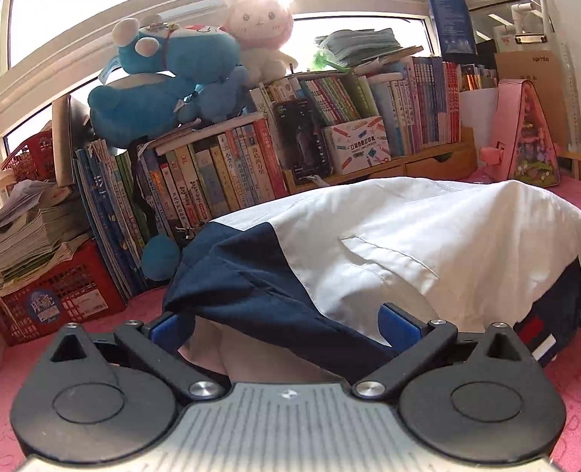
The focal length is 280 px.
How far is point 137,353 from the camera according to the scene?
0.229 ft

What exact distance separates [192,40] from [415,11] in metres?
0.742

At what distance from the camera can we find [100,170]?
38.5 cm

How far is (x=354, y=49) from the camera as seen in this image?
54.9 cm

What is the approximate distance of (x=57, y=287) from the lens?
0.379m

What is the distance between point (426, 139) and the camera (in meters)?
0.609

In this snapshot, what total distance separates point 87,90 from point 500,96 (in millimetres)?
972

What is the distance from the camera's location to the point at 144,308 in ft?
1.432

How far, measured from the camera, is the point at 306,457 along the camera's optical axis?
39mm

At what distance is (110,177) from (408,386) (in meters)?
0.492

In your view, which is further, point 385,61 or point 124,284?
point 385,61

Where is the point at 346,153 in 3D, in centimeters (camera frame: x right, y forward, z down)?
(10.9, 53.4, -16.1)

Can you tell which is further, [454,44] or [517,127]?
[454,44]

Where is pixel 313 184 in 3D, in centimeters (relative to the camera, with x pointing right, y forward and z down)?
(4.3, 53.2, -9.8)

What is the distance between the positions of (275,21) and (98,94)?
385 millimetres

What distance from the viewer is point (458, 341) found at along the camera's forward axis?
82 mm

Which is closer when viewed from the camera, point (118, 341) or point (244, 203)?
point (118, 341)
